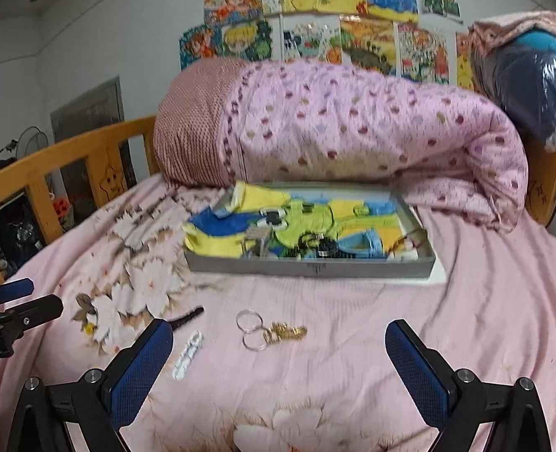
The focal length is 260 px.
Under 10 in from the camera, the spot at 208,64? no
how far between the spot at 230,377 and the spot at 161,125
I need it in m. 0.634 m
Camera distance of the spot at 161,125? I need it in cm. 60.1 cm
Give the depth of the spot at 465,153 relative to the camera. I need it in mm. 411 mm
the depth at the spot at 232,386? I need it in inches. 7.6 in
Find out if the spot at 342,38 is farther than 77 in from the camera no
